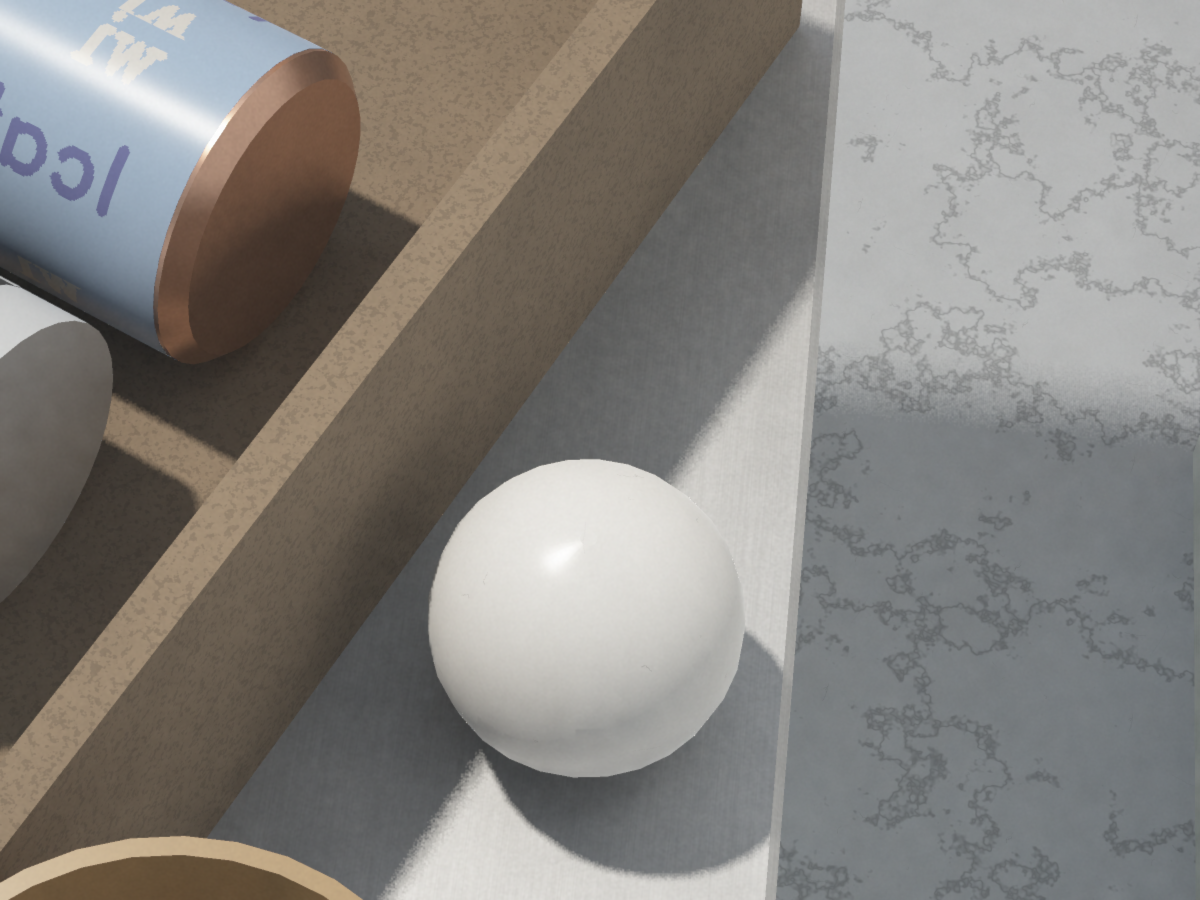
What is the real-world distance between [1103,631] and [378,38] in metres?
0.966

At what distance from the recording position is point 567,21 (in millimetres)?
618

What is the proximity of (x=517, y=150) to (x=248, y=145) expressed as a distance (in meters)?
0.051

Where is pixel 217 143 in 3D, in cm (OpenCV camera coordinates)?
(-6.9, -5.5, 51.8)

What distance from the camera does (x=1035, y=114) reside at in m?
1.691

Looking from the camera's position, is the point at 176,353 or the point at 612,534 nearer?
the point at 612,534

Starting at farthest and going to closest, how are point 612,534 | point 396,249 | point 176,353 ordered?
1. point 396,249
2. point 176,353
3. point 612,534

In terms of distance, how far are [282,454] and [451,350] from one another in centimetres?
5.2

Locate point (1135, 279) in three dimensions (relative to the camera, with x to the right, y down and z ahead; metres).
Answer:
(0.305, -0.097, 1.630)

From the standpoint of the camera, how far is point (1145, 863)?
56.69 inches

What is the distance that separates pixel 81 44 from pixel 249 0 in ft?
0.317

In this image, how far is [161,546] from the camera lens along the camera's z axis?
1.795ft

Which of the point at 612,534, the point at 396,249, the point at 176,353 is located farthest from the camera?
the point at 396,249

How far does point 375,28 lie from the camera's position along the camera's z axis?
24.24 inches

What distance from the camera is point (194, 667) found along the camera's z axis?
0.473 meters

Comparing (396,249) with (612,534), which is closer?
(612,534)

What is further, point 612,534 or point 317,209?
point 317,209

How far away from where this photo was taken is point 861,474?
1.558 m

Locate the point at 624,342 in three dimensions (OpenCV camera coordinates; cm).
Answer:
(0.5, -2.2, 57.8)

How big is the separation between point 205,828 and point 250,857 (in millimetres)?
95

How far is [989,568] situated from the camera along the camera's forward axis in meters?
1.528

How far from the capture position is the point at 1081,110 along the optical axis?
1694mm

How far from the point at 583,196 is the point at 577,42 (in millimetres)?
33
